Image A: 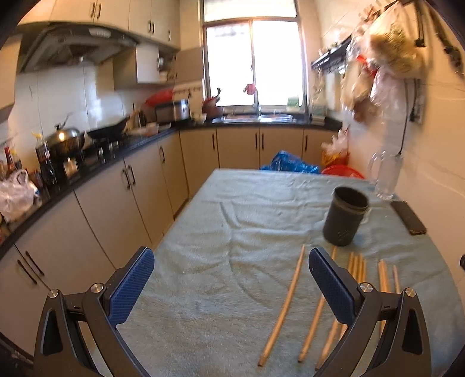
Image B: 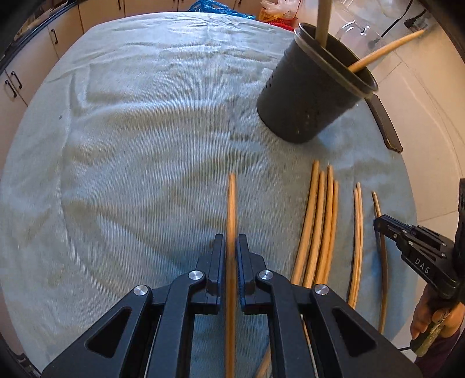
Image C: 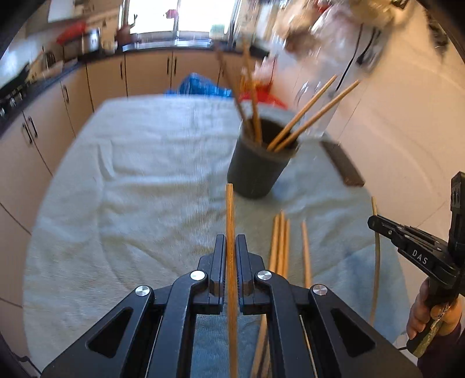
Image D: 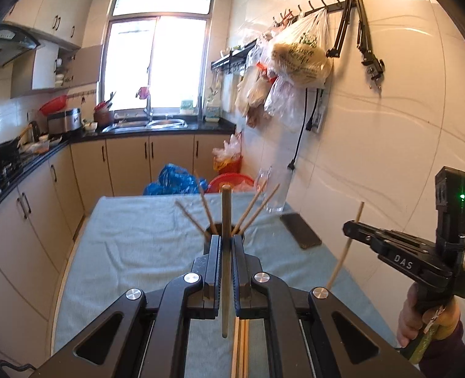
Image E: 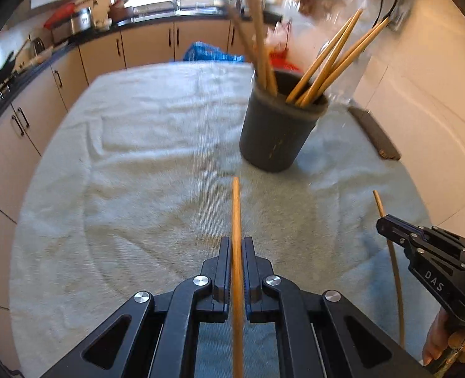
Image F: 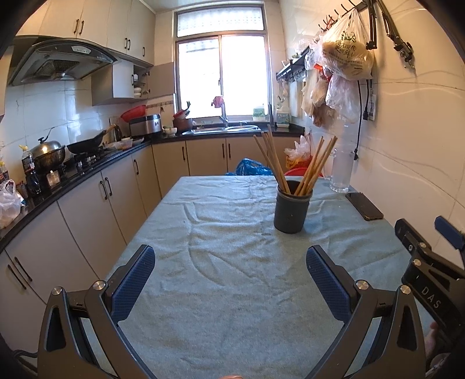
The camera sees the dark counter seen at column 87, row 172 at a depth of 765 millimeters.
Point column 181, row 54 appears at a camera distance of 1673 millimeters.
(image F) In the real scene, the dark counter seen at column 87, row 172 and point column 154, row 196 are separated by 909 millimeters, point to point.
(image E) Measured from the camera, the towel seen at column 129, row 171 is 204 millimeters away.
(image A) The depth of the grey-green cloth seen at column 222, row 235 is 371 millimeters.
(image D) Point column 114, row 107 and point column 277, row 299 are 2183 millimeters apart.
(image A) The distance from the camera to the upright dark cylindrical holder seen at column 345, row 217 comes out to 286 millimeters.
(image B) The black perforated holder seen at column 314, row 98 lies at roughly 111 millimeters from the camera.
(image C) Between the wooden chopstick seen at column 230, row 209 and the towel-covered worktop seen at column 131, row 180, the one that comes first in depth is the wooden chopstick.
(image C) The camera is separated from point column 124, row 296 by 147 millimeters.
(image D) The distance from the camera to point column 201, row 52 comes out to 1634 millimeters.
